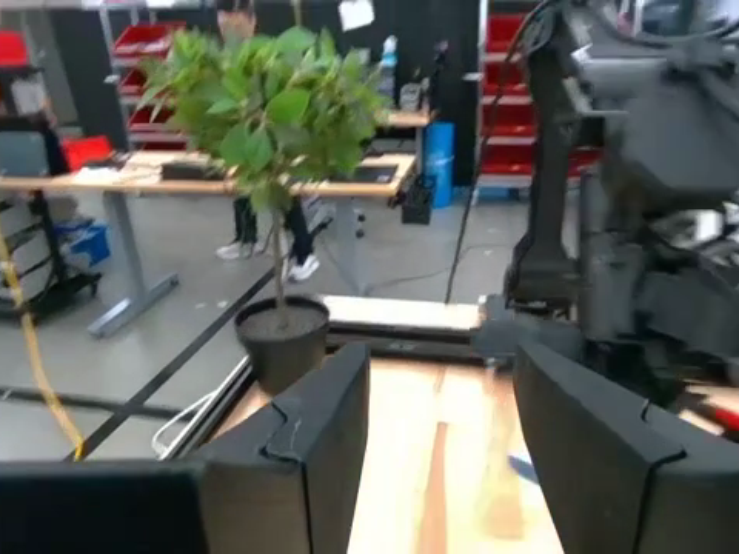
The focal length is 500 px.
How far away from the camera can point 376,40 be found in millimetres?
4540

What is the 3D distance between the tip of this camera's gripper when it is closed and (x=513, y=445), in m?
0.482

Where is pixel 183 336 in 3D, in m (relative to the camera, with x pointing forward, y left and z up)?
(2.514, 0.912, -0.293)

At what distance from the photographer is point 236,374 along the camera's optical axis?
0.659 m

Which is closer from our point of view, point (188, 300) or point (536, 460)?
point (536, 460)

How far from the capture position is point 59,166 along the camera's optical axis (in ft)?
7.458

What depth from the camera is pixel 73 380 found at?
85.82 inches

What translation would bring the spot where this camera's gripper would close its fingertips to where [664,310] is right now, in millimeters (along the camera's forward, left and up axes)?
(153, -144, 2)

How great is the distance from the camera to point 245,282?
308.0 cm

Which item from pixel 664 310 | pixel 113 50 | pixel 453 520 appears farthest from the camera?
pixel 113 50

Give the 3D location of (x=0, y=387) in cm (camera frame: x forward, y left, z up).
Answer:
(216.1, 154.1, -46.2)

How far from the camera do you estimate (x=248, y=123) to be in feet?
1.562

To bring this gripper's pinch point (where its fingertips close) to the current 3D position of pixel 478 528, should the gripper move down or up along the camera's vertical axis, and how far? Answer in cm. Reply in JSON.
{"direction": "down", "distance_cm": 20.9}

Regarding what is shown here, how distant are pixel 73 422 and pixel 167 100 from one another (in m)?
1.845

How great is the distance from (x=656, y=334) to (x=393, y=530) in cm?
30.0

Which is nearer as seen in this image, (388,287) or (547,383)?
(547,383)

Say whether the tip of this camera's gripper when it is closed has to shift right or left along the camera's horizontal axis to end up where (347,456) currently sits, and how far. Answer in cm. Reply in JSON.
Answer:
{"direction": "left", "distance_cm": 2.0}

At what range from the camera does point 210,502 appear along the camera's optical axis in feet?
0.126

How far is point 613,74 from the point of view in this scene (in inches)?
11.73

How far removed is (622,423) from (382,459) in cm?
49.7

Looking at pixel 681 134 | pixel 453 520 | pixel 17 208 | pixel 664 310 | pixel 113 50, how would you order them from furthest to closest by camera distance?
pixel 113 50, pixel 17 208, pixel 453 520, pixel 664 310, pixel 681 134

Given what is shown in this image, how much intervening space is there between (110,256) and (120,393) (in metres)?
1.587

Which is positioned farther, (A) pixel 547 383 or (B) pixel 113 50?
(B) pixel 113 50

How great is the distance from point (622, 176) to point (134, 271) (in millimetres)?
2903

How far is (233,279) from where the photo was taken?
313.7 centimetres

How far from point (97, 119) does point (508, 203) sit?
13.506 ft

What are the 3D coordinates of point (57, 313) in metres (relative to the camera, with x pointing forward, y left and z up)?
(2.776, 1.679, -0.196)
